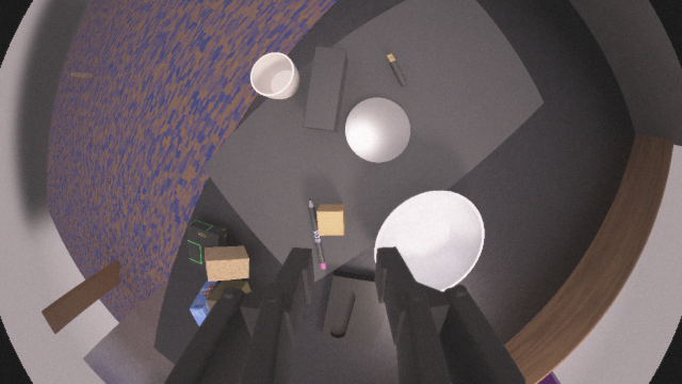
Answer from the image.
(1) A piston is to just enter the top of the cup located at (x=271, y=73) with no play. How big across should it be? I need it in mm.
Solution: About 54 mm
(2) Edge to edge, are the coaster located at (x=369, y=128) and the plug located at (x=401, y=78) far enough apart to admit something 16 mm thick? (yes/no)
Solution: Yes
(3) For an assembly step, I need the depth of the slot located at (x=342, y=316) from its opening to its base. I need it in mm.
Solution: About 9 mm
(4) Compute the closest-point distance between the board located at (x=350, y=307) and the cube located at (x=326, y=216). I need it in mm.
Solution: About 80 mm
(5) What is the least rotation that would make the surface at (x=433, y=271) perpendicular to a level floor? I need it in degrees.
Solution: About 43 degrees
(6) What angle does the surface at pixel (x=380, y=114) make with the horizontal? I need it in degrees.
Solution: About 0 degrees
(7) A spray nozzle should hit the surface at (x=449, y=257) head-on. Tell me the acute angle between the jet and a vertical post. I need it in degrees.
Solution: About 44 degrees
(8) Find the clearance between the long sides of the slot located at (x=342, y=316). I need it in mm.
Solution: About 29 mm
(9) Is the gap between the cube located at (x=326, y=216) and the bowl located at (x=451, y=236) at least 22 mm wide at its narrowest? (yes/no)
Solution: Yes
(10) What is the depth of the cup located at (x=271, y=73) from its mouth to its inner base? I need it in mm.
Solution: About 55 mm
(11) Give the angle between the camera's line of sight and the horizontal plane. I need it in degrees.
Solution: About 77 degrees
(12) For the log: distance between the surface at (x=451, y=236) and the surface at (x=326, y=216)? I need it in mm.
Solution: About 202 mm
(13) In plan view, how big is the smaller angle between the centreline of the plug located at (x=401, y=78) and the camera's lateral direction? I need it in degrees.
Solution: About 65 degrees
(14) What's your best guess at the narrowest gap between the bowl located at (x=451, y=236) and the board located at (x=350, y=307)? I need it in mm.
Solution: About 24 mm
